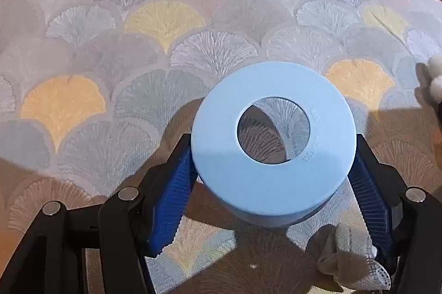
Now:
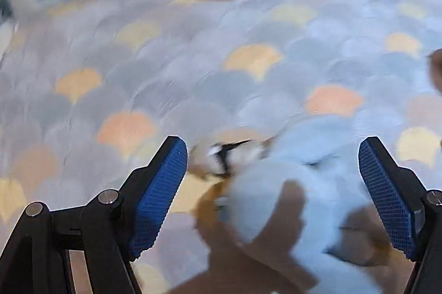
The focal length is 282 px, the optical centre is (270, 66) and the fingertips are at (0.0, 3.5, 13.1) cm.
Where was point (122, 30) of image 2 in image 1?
[138, 9]
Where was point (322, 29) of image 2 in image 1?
[421, 44]
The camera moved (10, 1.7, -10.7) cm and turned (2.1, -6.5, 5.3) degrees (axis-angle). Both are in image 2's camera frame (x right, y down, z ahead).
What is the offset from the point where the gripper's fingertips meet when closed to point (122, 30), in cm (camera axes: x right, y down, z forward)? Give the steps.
In image 1: (138, 9)
Lens distortion: too large to triangulate
Depth by eye ≈ 30.4 cm
Right of the camera ≈ -17.8 cm
Down from the camera ≈ -4.3 cm
From the fingertips = (right, down, depth) − fingertips = (-17.8, -4.3, 30.4) − (0.0, 3.5, 13.1) = (-17.8, -7.8, 17.3) cm
Is that point where the fingertips would close? no
